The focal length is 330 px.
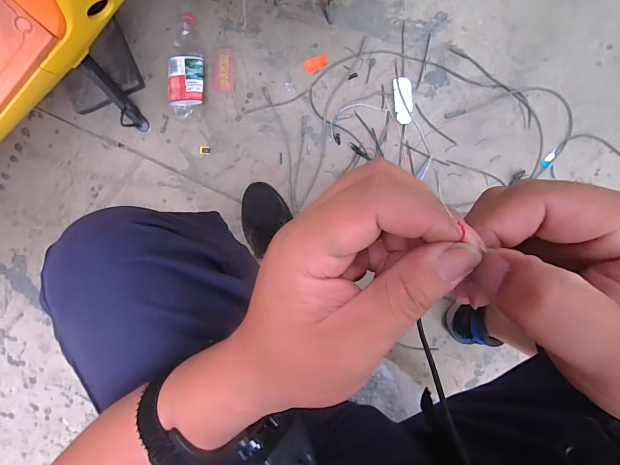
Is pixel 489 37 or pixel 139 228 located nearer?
pixel 139 228

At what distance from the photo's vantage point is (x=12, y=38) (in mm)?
490

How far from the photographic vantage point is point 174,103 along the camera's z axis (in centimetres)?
69.6

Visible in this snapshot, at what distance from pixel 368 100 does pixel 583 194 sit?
0.630m

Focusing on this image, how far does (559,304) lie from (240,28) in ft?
2.586

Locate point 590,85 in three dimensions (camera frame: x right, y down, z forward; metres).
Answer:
(0.552, -0.289, 0.649)

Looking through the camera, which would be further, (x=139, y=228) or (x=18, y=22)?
(x=18, y=22)

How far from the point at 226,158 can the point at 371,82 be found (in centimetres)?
34.3

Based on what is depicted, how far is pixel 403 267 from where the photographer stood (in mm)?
125

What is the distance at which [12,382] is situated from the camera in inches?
32.58

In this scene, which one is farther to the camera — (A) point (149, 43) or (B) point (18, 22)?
(A) point (149, 43)

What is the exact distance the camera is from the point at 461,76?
66.9 cm

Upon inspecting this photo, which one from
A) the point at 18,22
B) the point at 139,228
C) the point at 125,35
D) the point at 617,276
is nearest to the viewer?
the point at 617,276

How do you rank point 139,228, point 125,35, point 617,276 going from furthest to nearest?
1. point 125,35
2. point 139,228
3. point 617,276

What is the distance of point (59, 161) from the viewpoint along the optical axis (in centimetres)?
75.7

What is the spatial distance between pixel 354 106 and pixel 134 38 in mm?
493

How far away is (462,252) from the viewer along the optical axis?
119 millimetres

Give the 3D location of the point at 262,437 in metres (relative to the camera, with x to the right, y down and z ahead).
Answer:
(-0.029, 0.126, 0.207)

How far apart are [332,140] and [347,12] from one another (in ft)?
0.849

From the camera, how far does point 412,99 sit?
68.4 centimetres

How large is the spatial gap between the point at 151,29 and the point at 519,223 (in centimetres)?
84.6

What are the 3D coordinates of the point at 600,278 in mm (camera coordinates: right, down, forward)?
(103, 16, 117)

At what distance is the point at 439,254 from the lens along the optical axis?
0.121 metres
